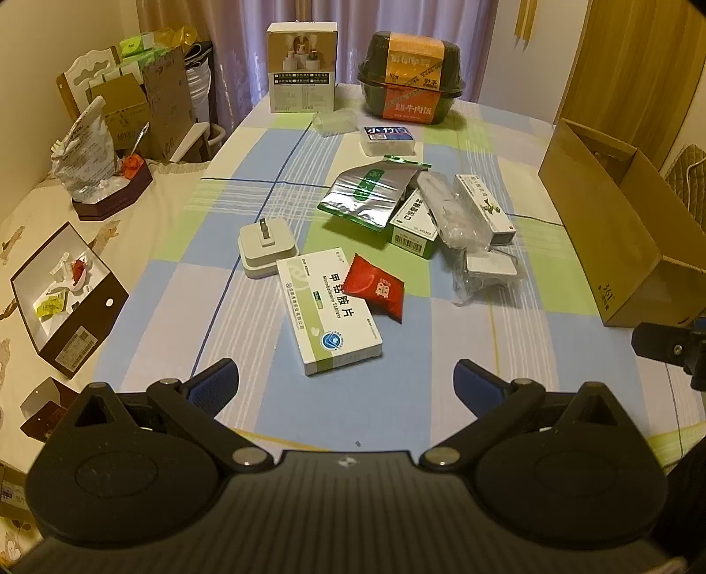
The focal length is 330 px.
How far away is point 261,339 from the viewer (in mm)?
304

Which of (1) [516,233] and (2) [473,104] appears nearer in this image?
(1) [516,233]

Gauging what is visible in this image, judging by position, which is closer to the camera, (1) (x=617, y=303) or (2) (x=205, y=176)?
(1) (x=617, y=303)

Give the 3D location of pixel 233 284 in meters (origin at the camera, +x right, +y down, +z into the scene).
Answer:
(-0.124, 0.003, 0.343)

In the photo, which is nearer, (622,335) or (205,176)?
(622,335)

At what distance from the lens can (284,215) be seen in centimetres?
41.6

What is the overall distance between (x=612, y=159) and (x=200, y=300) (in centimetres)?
72.4

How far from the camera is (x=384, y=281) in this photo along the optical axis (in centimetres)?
31.6

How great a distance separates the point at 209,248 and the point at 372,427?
10.82 inches

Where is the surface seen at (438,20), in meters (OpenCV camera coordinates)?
(0.419, -1.203, 1.120)

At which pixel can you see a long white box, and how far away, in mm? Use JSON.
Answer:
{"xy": [483, 208], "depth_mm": 406}

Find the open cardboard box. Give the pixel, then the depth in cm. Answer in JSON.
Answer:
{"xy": [618, 230], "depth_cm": 29.9}

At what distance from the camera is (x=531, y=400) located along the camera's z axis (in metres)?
0.078

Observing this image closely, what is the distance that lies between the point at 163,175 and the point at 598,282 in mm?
1160

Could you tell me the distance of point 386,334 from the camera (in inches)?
12.33

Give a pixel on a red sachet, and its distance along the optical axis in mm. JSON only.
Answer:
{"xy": [374, 287], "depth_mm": 309}

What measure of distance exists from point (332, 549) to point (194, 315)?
319mm

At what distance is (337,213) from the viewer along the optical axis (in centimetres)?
37.4

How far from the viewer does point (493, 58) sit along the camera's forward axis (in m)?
1.113

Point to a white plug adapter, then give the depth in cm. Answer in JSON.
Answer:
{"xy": [265, 248], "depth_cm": 34.1}

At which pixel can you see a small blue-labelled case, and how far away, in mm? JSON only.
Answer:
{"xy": [388, 139], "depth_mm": 496}

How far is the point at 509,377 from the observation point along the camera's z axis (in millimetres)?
287

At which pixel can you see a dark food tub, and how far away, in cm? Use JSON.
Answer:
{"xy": [413, 82], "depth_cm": 51.0}
